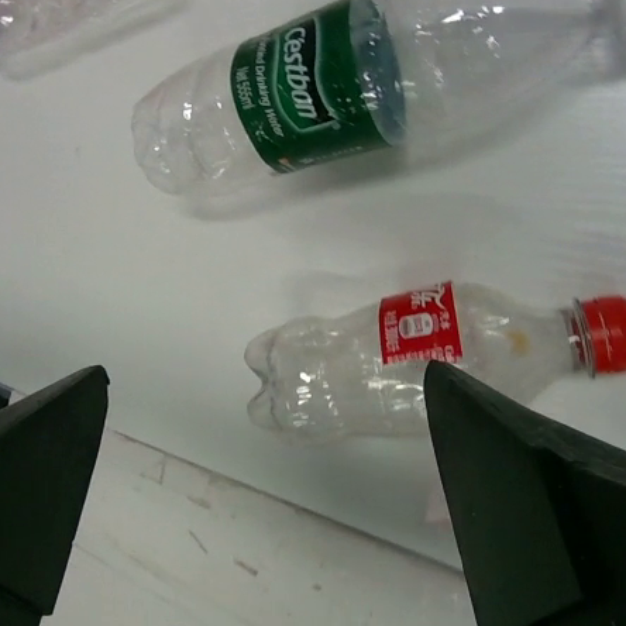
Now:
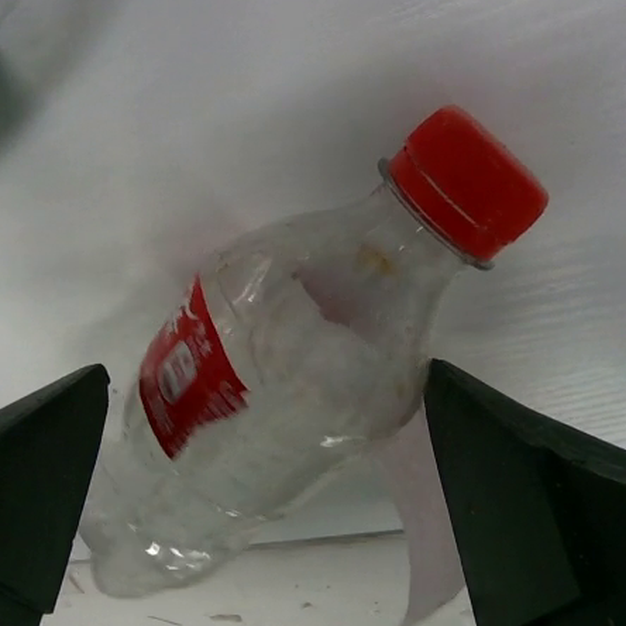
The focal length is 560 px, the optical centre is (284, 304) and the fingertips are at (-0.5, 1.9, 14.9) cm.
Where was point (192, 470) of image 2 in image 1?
[391, 376]
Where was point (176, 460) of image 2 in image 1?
[387, 365]
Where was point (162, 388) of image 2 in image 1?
[401, 327]
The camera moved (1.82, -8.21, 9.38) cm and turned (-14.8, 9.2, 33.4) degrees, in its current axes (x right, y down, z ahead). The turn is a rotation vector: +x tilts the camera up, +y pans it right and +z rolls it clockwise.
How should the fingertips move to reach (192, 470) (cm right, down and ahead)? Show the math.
Match in image 1: (391, 376)
Lens distortion: small
Corrected for the turn = (391, 376) rotated by (14.8, -9.2, -33.4) degrees = (285, 193)
Parallax in y = 193 - 470 = -277 px
Pixels from centre = 193 - 304 = -111 px
Depth = (focal length * move down - pixels from centre * move ahead) / parallax = (560 * (-8.21) - (-111) * 9.38) / (-277) = (-4597.6 - (-1041.18)) / (-277) = -3556.42 / (-277) = 12.8 cm
Right of the camera = (x - centre x) * depth / focal length = (192 - 284) * 12.8 / 560 = -2.1 cm
Down from the camera = (y - centre y) * depth / focal length = (470 - 304) * 12.8 / 560 = 3.8 cm
Offset = (right, down, depth) - fingertips = (-2.1, 3.8, 12.8) - (-0.5, 1.9, 14.9) = (-1.6, 1.9, -2.1) cm
Would the fingertips close on that exact spot? maybe
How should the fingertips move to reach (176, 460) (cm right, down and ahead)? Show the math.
Match in image 1: (387, 365)
Lens distortion: small
Corrected for the turn = (387, 365) rotated by (14.8, -9.2, -33.4) degrees = (276, 186)
Parallax in y = 186 - 460 = -274 px
Pixels from centre = 186 - 304 = -118 px
Depth = (focal length * move down - pixels from centre * move ahead) / parallax = (560 * (-8.21) - (-118) * 9.38) / (-274) = (-4597.6 - (-1106.84)) / (-274) = -3490.76 / (-274) = 12.7 cm
Right of the camera = (x - centre x) * depth / focal length = (176 - 284) * 12.7 / 560 = -2.4 cm
Down from the camera = (y - centre y) * depth / focal length = (460 - 304) * 12.7 / 560 = 3.5 cm
Offset = (right, down, depth) - fingertips = (-2.4, 3.5, 12.7) - (-0.5, 1.9, 14.9) = (-1.9, 1.6, -2.2) cm
Would the fingertips close on that exact spot? maybe
